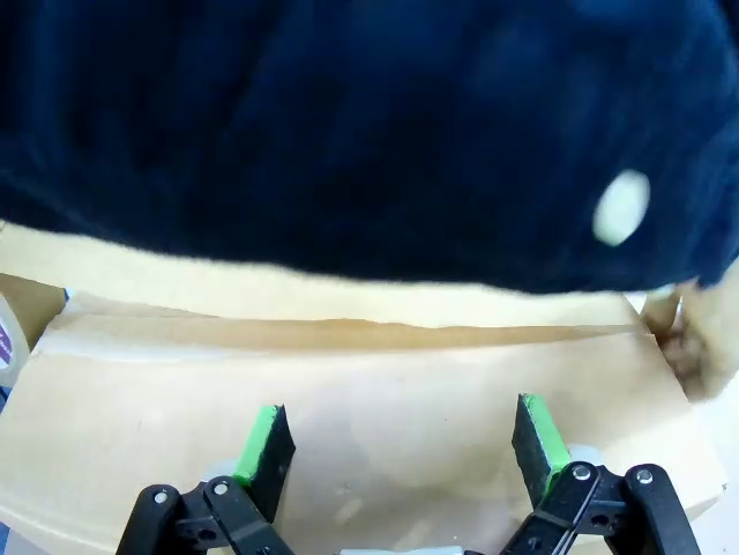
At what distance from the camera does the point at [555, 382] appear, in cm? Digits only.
28.8
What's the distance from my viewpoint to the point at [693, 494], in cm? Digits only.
20.2
